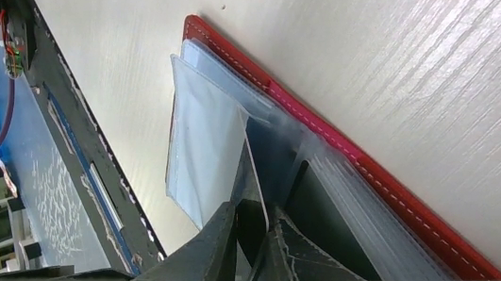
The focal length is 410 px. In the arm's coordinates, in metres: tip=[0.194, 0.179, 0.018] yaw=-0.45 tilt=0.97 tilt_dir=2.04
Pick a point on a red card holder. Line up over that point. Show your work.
Red card holder: pixel (446, 243)
Where the gripper would land: (284, 195)
Gap right in the picture ≈ 0.066 m
Gap up in the picture ≈ 0.011 m (as if seen from straight overhead; perspective puts the point's pixel below the landing spot)
Picture right, in the arm's axes = (cos(yaw), sin(yaw)) = (cos(-0.45), sin(-0.45)) = (0.900, -0.435)
Picture up, in the arm's axes = (-sin(yaw), cos(yaw)) = (0.435, 0.900)
Move = gap right × picture right + gap up × picture up = 0.066 × (0.900, -0.435) + 0.011 × (0.435, 0.900) = (0.064, -0.019) m
New position = tip + move = (0.194, 0.179) + (0.064, -0.019) = (0.258, 0.160) m
Distance to move = √(0.064² + (-0.019)²) = 0.067 m
Already lined up (within 0.02 m)? 0.067 ≥ 0.02, so no
